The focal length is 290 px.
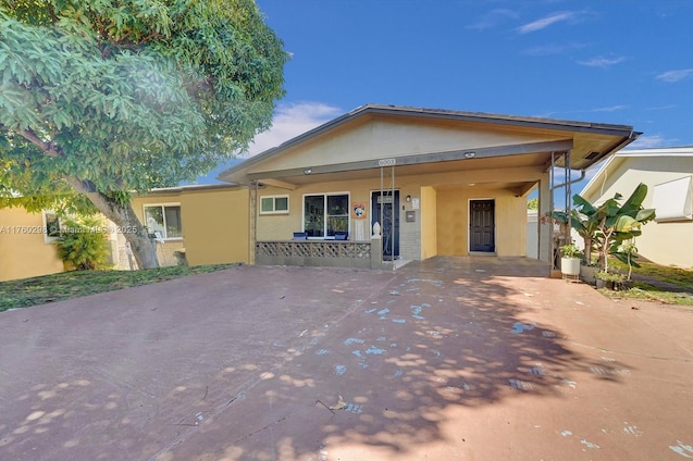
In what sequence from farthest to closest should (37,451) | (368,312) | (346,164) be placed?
(346,164) > (368,312) > (37,451)

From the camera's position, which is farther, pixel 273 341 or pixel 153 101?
pixel 153 101

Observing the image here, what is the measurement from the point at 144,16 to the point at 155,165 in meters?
3.60

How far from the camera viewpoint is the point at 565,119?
20.5 feet

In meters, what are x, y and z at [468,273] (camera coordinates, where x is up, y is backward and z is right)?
(-1.12, -7.67, 3.17)

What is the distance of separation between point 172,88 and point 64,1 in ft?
6.04

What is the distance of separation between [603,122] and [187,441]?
27.1 feet

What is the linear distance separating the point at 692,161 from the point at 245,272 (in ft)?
43.6

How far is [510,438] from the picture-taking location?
6.21 ft

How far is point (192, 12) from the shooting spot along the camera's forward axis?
19.8 feet

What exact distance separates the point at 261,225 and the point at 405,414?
11105 mm

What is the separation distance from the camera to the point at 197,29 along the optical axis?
252 inches

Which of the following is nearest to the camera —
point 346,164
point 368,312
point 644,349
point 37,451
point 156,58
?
point 37,451

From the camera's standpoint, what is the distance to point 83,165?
5954 millimetres

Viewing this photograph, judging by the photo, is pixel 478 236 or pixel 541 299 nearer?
pixel 541 299

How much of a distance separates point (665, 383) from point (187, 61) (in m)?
8.69

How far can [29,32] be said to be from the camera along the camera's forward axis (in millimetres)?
4244

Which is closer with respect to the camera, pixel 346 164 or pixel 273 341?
pixel 273 341

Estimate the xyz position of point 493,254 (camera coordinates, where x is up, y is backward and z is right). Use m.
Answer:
(-0.99, -11.97, 5.96)

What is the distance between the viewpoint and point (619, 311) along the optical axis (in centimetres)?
451

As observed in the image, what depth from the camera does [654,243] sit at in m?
10.4

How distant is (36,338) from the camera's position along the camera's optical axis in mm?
3943

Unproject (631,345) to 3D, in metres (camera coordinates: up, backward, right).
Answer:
(-1.28, -3.30, 3.19)
